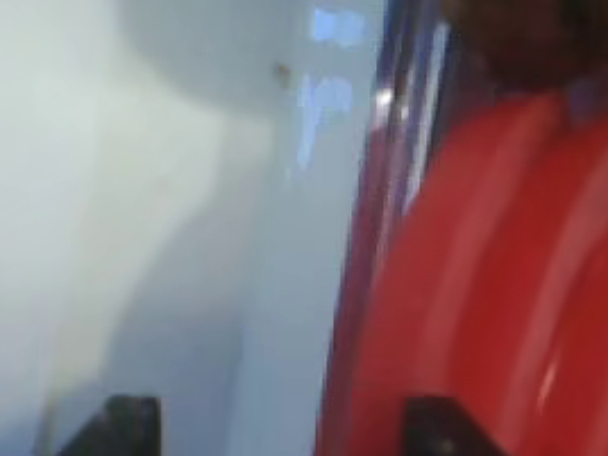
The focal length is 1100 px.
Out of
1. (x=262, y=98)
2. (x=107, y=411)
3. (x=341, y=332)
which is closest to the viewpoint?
(x=107, y=411)

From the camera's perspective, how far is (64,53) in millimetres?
170

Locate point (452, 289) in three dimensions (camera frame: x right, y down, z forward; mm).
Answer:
(17, 7, 126)

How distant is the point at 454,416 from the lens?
112mm

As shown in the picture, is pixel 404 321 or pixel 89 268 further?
pixel 89 268

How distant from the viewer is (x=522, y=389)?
0.438 feet

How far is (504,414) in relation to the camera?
13.1 centimetres

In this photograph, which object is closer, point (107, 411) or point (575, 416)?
point (107, 411)

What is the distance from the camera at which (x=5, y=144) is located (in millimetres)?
170

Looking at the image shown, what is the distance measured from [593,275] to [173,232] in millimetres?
69

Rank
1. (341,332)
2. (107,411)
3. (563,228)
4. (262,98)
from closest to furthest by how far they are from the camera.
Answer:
1. (107,411)
2. (563,228)
3. (341,332)
4. (262,98)

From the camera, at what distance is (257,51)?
176 millimetres

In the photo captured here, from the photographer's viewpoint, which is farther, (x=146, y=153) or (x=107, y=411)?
(x=146, y=153)

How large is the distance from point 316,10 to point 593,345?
0.07 meters

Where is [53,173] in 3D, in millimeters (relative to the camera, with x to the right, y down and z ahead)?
(-39, -8, 172)

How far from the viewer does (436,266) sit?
0.12 metres

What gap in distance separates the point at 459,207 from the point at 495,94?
2.2 centimetres

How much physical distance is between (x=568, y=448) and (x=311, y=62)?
7.5 cm

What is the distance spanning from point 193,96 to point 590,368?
75 millimetres

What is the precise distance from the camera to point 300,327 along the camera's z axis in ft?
0.60

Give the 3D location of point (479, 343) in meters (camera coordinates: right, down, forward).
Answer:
(0.020, 0.014, 0.129)

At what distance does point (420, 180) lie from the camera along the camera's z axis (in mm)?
140
